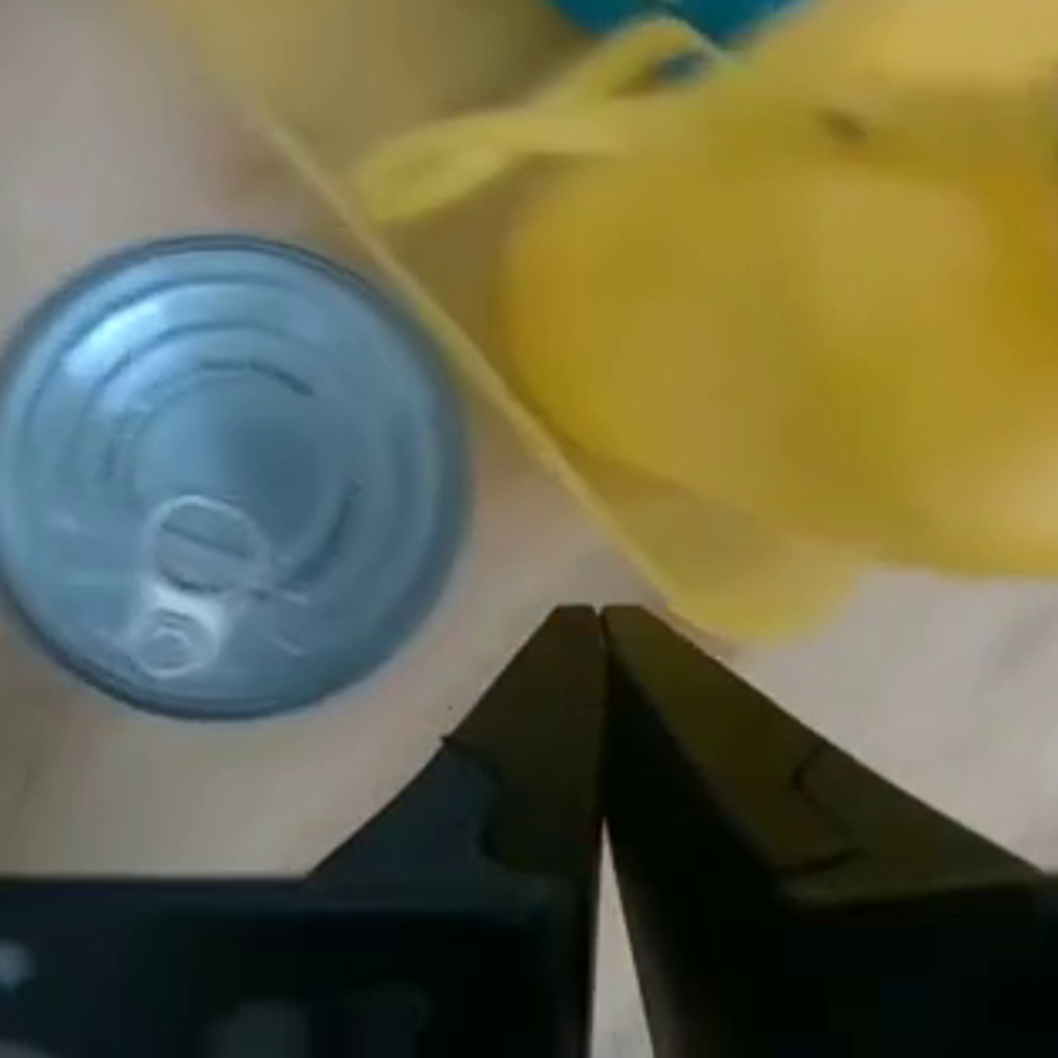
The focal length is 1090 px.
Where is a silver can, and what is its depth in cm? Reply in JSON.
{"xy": [222, 473], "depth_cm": 18.9}
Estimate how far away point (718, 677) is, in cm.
8.7
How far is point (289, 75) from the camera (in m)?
0.21
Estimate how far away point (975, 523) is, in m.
0.10
